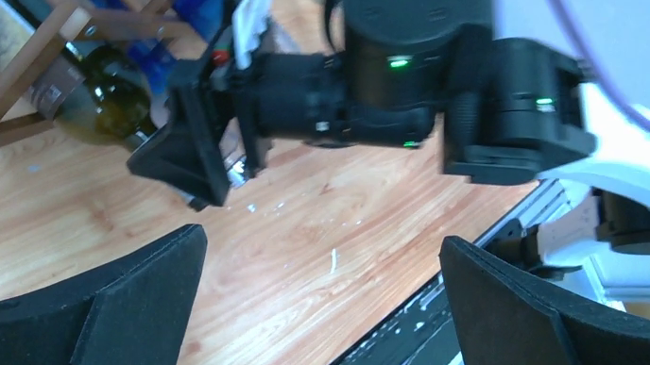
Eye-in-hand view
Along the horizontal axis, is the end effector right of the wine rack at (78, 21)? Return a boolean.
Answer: true
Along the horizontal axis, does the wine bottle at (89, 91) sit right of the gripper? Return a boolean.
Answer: false
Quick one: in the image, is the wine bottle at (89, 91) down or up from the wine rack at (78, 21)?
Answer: down
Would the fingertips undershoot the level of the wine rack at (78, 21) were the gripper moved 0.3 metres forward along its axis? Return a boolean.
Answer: false
